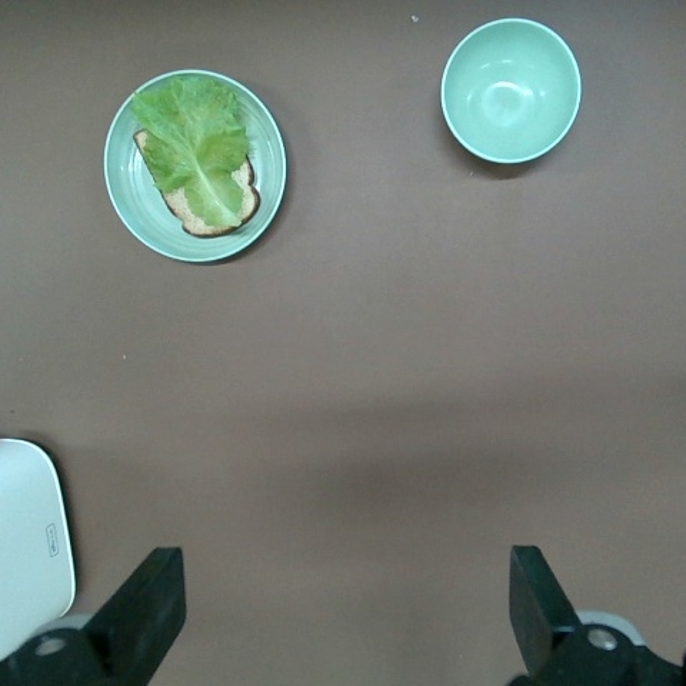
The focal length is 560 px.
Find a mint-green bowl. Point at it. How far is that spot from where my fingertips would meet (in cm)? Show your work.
Where the fingertips would meet: pixel (348, 558), depth ≈ 16.4 cm
Mint-green bowl: pixel (510, 77), depth ≈ 56.6 cm
Ahead = object depth − fingertip depth = 56.6 − 16.4 = 40.2 cm
Right of the fingertips ≈ 14.1 cm
Down from the fingertips ≈ -34.1 cm
Total distance = √(ahead² + right² + down²) = √(40.2² + 14.1² + (-34.1)²) = 54.6 cm
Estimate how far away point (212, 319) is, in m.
0.635
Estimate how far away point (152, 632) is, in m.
0.130
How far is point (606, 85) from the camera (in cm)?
57.7
